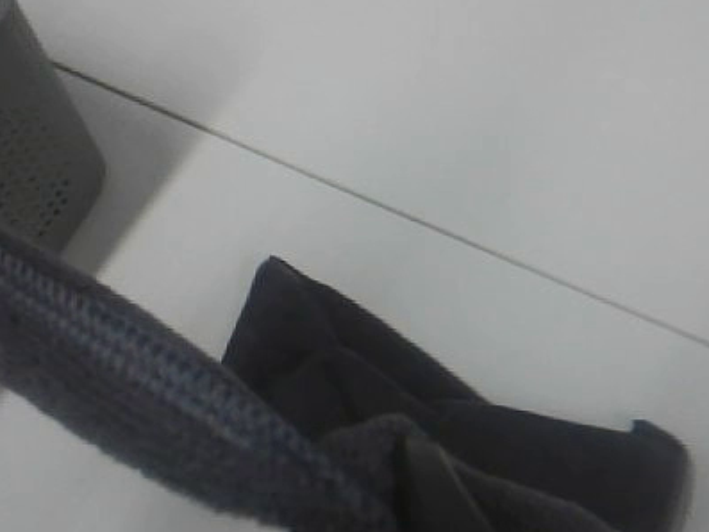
(1) Find the depth of the table at x=525, y=58. In cm, please.
Solution: 73.9
(2) In terms of distance to the camera, which is greater: the spot at x=575, y=432 or the spot at x=181, y=297?
Solution: spot at x=181, y=297
(3) How far back from the lens is the spot at x=508, y=379? In cm, please.
Solution: 59.7
(4) From the camera, how far is the spot at x=449, y=190? In cm, please.
Solution: 68.2
